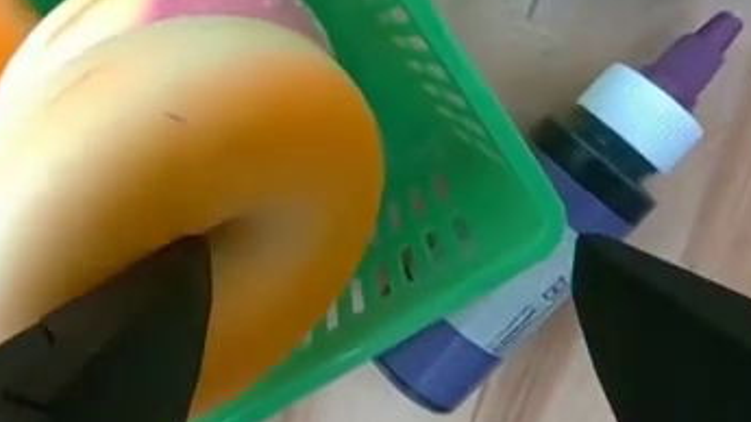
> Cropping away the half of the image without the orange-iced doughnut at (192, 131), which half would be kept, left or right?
left
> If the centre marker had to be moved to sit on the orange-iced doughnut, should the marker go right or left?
left
